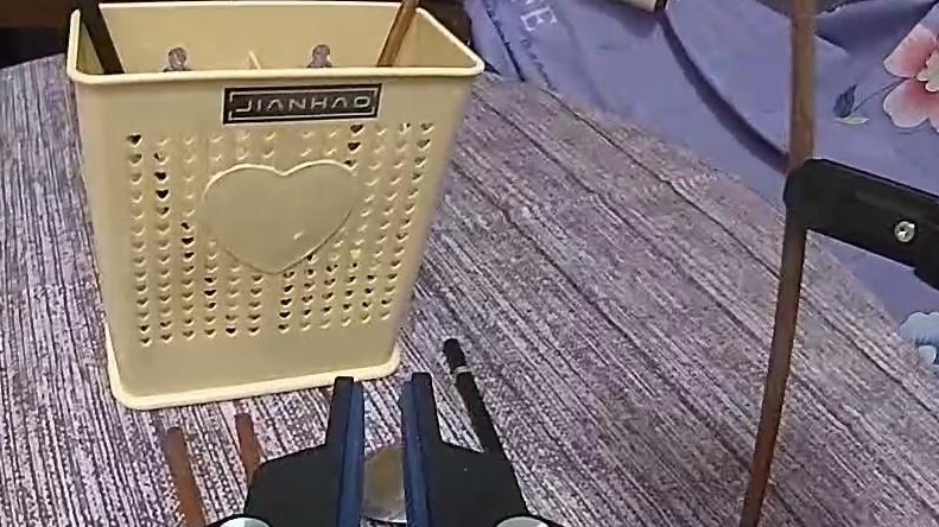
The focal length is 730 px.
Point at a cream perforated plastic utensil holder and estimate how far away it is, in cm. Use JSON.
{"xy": [265, 177], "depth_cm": 24.6}
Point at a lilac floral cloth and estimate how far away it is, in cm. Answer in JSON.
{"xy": [937, 91], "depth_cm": 63.2}
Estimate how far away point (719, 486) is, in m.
0.296
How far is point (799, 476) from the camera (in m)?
0.303
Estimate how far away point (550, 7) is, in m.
0.825
